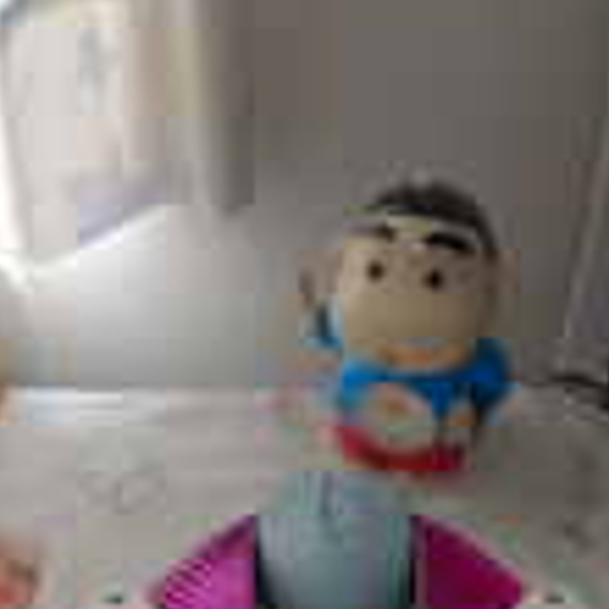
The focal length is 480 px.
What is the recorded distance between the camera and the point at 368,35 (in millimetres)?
513

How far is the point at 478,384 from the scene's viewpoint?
1.040ft

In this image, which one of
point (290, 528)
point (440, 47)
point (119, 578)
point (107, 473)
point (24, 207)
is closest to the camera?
point (290, 528)

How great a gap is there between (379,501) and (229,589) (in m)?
0.049

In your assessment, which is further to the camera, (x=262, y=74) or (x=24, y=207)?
(x=262, y=74)

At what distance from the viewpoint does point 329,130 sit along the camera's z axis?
0.569m

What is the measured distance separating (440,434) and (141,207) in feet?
1.481

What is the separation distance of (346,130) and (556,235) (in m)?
0.323

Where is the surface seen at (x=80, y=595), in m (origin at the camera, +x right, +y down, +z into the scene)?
(-0.159, 0.194, 0.261)

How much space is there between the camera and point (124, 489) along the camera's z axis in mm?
352

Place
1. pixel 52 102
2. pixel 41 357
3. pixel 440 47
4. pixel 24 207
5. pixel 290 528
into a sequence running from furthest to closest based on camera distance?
pixel 41 357, pixel 440 47, pixel 24 207, pixel 52 102, pixel 290 528

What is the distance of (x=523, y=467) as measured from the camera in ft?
1.179

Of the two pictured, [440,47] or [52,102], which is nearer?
[52,102]

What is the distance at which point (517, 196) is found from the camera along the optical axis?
590 millimetres

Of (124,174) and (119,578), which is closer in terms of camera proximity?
(119,578)

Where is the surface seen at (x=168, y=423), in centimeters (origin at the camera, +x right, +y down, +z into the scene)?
(-12.6, 10.7, 42.3)

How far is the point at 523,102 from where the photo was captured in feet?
1.746

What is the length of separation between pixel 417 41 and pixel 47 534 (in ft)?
2.066

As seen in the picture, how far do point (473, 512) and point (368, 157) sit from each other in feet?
1.408

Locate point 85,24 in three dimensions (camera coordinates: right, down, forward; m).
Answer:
(-0.243, -0.306, 0.420)

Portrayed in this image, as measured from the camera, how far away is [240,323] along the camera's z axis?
27.43 inches

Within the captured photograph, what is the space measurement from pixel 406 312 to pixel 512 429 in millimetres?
209

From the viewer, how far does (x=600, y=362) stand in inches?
25.36
